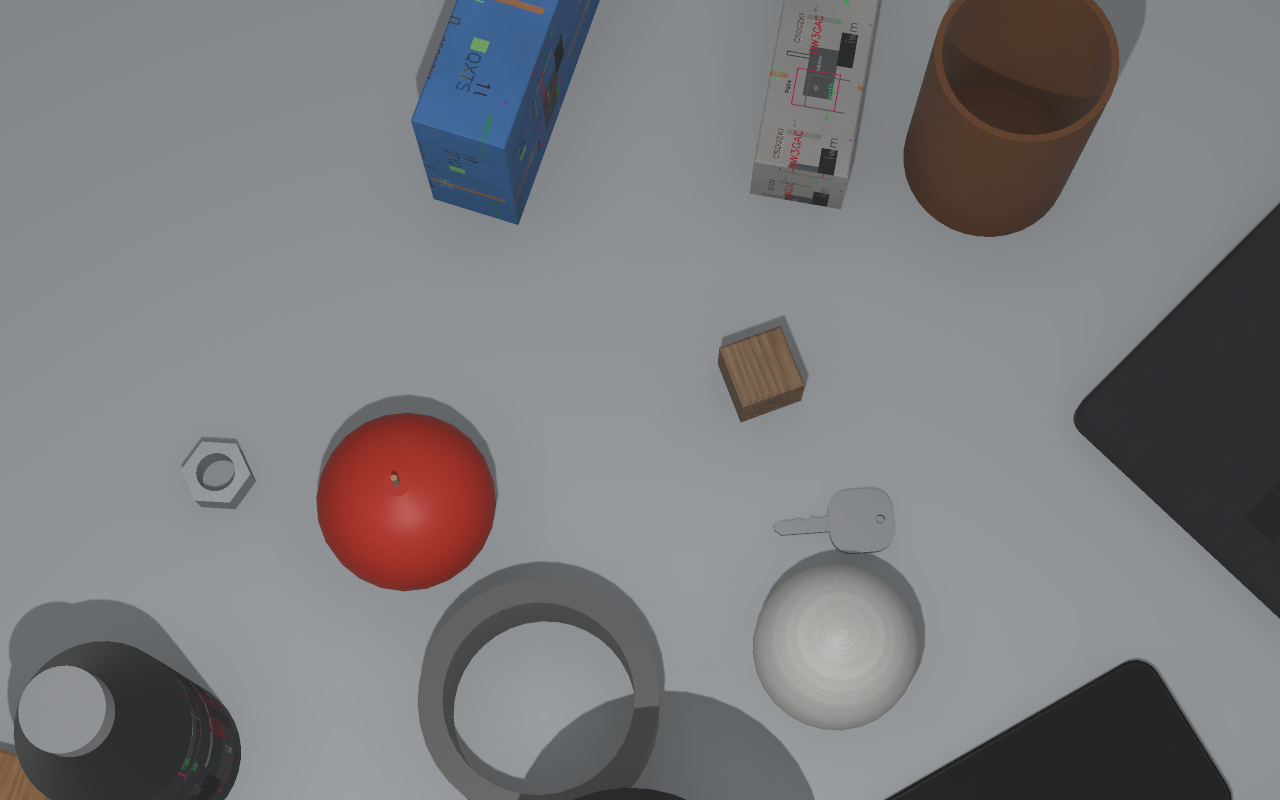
Say whether the block near column 760, row 373 is located less than 56 cm from the camera that shot this. Write 1 for yes and 0 for no.
0
Kindly provide the distance between the ball near column 835, row 646 and the block near column 760, row 373. In cm, please.
12.9
Judging from the image, how far is the key near column 850, row 522 from the point at column 167, row 157? In cm, please.
34.4
Can you tell how far the ball near column 835, row 646 is from the camera? In cm, please.
83.4
I want to know how far the point at column 870, row 185 is from the point at column 293, row 635. In cm, please.
31.9
How far is the point at column 439, row 155 located from the point at column 925, row 664? In cm, please.
29.4
